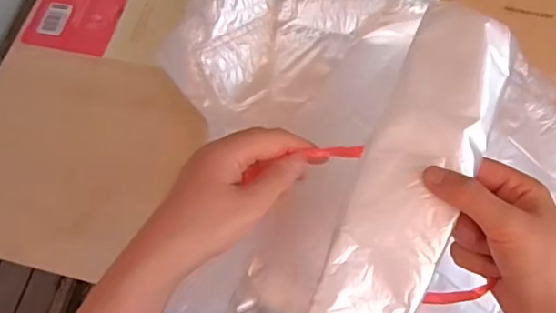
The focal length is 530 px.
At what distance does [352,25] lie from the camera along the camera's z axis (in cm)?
50.5

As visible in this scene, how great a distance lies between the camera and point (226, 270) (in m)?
0.455

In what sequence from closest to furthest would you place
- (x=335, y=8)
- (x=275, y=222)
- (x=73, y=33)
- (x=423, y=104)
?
1. (x=423, y=104)
2. (x=275, y=222)
3. (x=335, y=8)
4. (x=73, y=33)

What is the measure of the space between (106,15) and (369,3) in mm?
308

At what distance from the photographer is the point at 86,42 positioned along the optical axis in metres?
0.603

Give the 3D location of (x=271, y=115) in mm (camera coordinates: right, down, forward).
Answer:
(-5, -38, 484)

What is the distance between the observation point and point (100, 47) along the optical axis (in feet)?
1.976

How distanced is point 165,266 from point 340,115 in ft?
0.722

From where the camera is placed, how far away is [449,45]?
349mm

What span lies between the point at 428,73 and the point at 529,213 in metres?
0.113

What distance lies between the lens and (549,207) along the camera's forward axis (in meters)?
0.316

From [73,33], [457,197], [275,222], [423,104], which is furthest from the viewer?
[73,33]

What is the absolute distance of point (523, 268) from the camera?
293 mm

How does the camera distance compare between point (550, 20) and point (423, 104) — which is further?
point (550, 20)

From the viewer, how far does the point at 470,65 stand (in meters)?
0.344

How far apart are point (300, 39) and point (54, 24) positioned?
301mm

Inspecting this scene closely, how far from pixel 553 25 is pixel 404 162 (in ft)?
1.083

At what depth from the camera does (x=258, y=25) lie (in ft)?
1.644

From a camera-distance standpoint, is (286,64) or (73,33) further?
(73,33)

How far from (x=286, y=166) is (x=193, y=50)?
0.618 feet

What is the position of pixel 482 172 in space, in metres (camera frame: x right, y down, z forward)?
(0.135, 0.010, 0.337)

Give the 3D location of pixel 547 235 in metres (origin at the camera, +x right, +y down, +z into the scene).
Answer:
(0.159, 0.046, 0.300)

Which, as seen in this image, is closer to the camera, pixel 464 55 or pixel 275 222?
pixel 464 55
